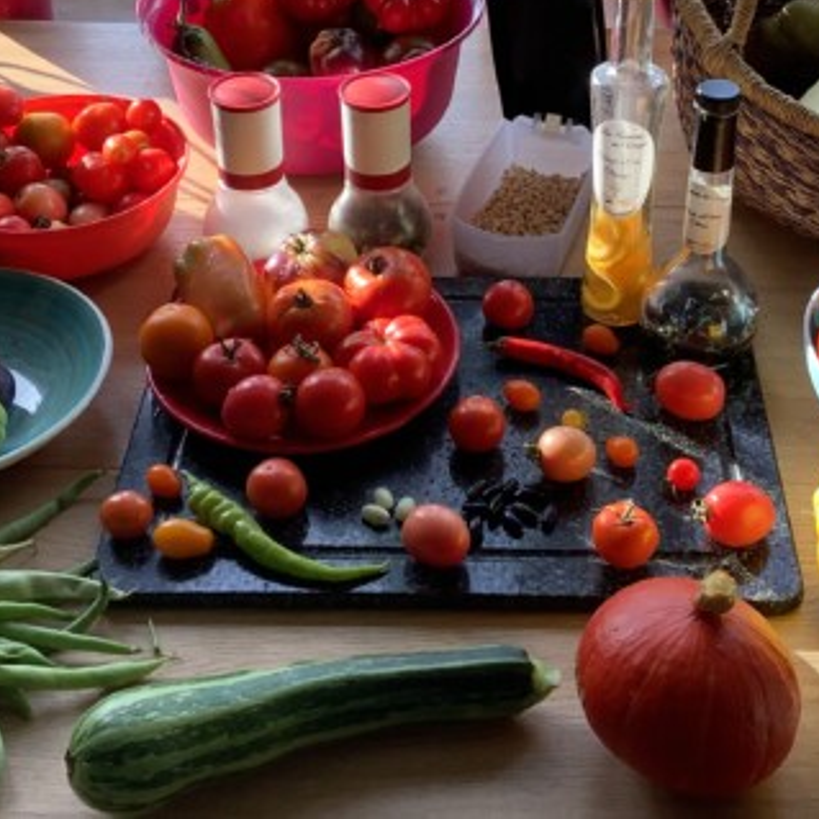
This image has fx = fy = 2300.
Question: The green zucchini located at (283, 717) or the pile of tomatoes located at (306, 347), which one's closer?
Answer: The green zucchini is the nearer one.

Question: how long is the green zucchini located at (283, 717) actually, not in the image
In feet, please.
Answer: Somewhere around 0.9ft.

Question: the pile of tomatoes located at (306, 347) broader than 1.1ft
Return a boolean.
Answer: false

Question: Not the pixel distance, the real one: how far is the pile of tomatoes located at (306, 347) from the green zucchini located at (283, 717) in feet?
Answer: Just about 0.9ft.

Question: How far back from the lens is the bottle of oil located at (625, 150) in feet?
Answer: Roughly 4.9ft.

